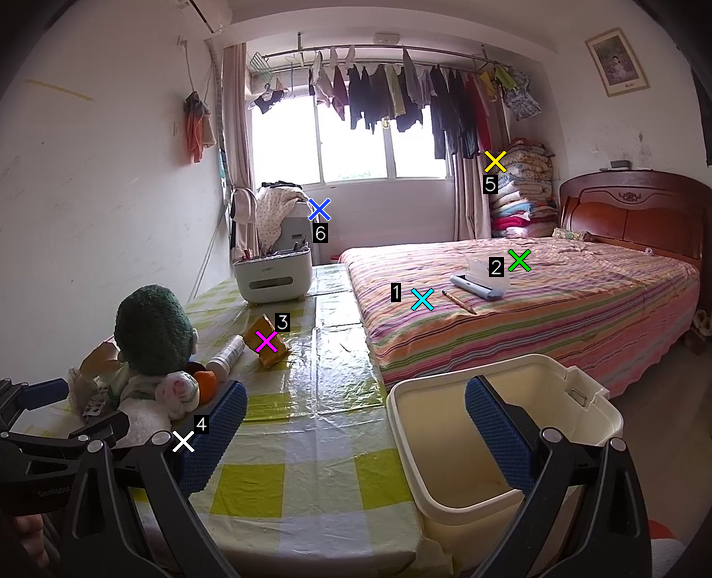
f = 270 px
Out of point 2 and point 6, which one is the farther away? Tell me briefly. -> It's point 6.
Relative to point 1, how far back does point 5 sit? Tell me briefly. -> That's about 194.2 cm.
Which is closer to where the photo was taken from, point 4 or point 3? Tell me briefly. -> Should be point 4.
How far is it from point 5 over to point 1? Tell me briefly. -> 289.9 cm or so.
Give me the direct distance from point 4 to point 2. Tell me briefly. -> Somewhere around 111.2 cm.
